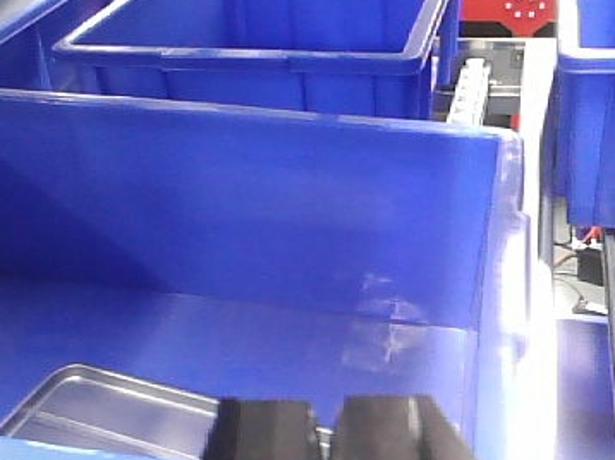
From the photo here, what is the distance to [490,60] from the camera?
1.089 m

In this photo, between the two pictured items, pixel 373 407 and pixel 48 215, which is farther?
pixel 48 215

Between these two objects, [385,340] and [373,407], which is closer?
[373,407]

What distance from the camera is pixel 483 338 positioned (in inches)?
15.18

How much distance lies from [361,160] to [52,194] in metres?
0.251

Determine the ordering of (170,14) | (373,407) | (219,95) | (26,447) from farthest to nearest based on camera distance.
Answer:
(170,14) → (219,95) → (26,447) → (373,407)

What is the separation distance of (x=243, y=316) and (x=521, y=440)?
355 millimetres

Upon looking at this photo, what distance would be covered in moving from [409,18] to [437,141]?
1.720 feet

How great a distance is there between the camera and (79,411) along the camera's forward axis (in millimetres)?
561

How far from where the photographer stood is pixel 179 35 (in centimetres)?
97.3

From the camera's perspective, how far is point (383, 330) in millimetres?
635

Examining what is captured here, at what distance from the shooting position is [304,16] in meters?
1.084

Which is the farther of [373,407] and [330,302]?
[330,302]

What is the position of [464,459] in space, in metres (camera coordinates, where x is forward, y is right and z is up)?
(0.100, 0.019, -0.027)

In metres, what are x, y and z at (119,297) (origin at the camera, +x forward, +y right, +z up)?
(0.684, -0.153, -0.055)

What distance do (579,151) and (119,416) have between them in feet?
1.466

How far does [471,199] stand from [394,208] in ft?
0.181

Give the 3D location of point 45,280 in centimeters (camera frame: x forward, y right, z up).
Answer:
(70.9, -22.0, -4.3)

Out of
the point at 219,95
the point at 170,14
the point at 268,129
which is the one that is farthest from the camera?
the point at 170,14

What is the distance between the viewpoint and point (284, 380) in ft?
1.936

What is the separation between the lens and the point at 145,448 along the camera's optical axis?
0.529 m

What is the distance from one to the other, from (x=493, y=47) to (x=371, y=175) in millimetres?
601

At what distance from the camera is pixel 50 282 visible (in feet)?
2.322
